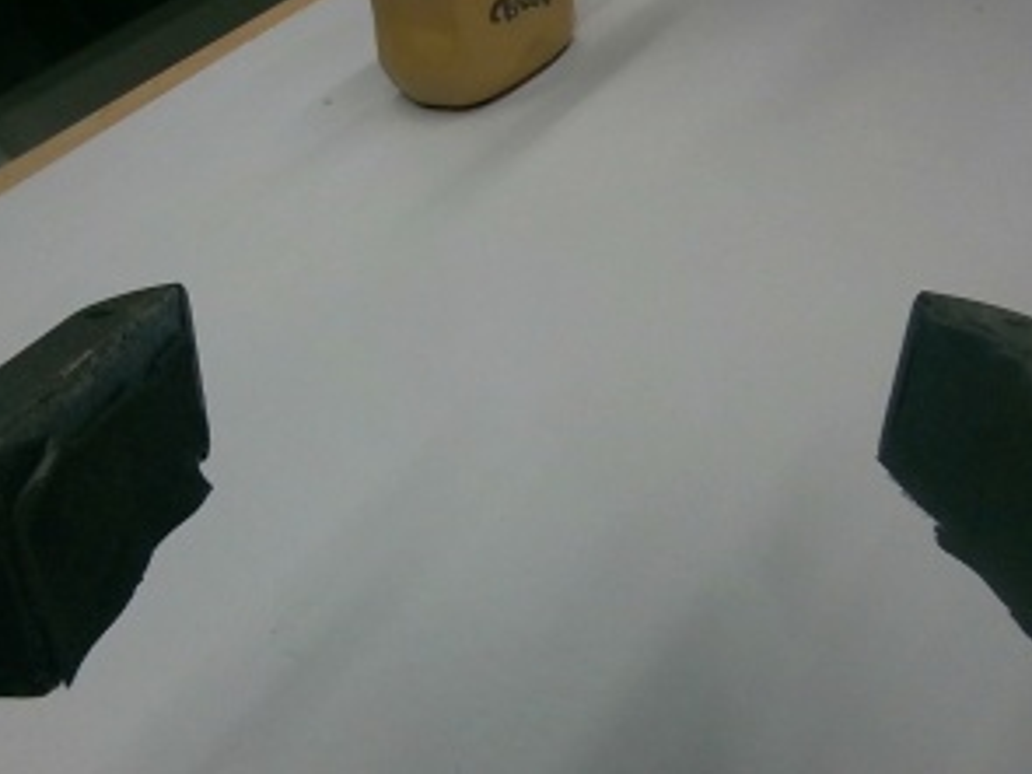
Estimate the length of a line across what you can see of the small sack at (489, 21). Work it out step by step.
Physical size ≈ 8.1 cm
Opposite edges: (376, 21), (575, 21)
Apparent size = 575 − 376 = 199 px
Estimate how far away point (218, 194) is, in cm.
31.0
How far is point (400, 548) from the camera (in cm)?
16.6
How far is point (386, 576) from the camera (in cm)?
16.1
